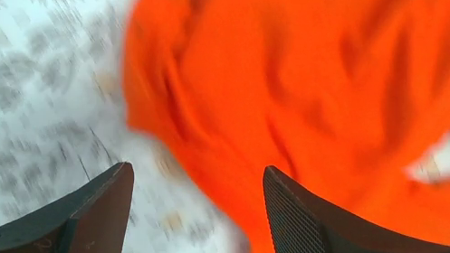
1. How far is the fabric at 320,49 from the end effector fingertips in centimetres? Leave out the unit.
13.0
